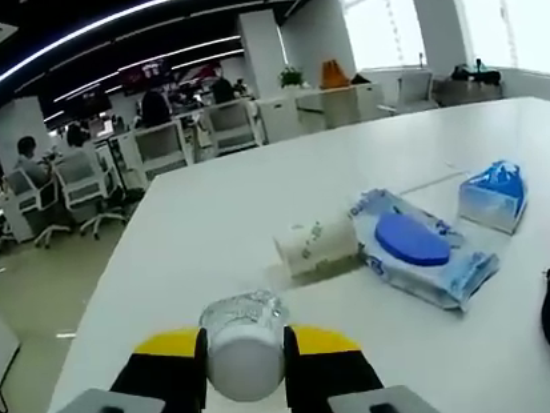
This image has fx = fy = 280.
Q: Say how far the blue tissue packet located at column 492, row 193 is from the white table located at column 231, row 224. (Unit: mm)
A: 432
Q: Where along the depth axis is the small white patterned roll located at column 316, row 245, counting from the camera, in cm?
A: 30.6
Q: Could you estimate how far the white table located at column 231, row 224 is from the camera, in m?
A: 0.503
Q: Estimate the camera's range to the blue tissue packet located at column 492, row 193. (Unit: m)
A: 0.286
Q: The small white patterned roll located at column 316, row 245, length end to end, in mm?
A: 90
